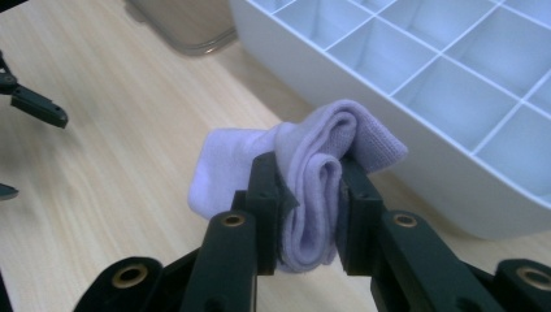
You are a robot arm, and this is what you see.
When you look at this picture and think about how far things are from the camera, which would you say is nearer, the folded pale lilac sock seen at (312,169) or the surface at (98,252)? Answer: The folded pale lilac sock seen at (312,169).
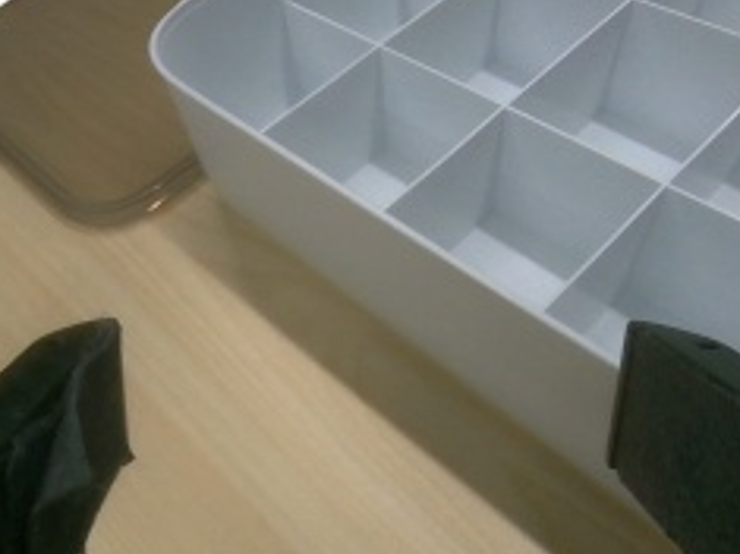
When you look at this picture and think about how far things are from the camera, which would you say is nearer, the surface at (700,51) or the surface at (108,130)? Answer: The surface at (700,51).
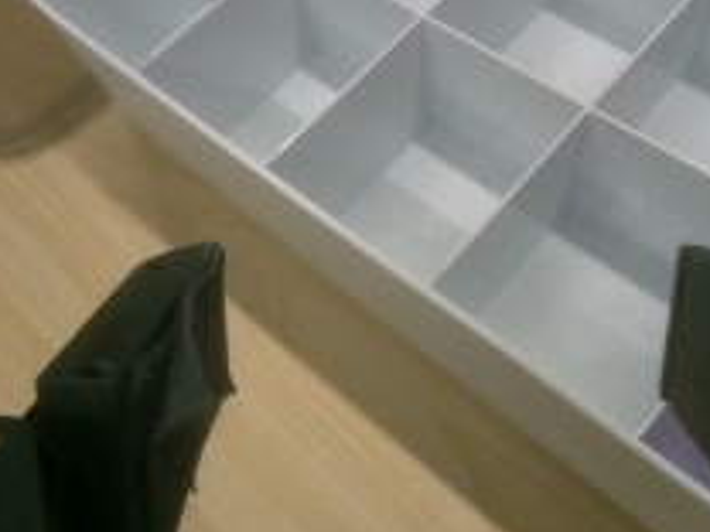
When you look at this picture and think about how far things are from the camera, which would you say is nearer, the surface at (128,404) or the surface at (500,219)? Answer: The surface at (128,404).
